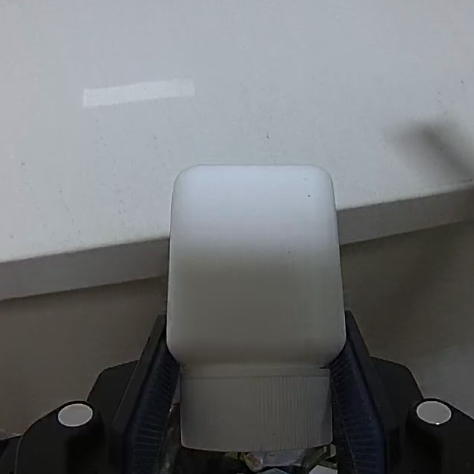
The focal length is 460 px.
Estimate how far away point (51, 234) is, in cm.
18.1
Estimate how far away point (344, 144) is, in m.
0.221
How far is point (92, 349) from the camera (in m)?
0.347
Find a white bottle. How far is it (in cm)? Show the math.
Location: (254, 243)
Opposite edges: (256, 165), (256, 450)
Apparent span = 450 − 165 = 285 px
Actual span ≈ 6.7 cm
Depth = focal length × actual span / apparent span = 460 × 6.7 / 285 = 10.8 cm
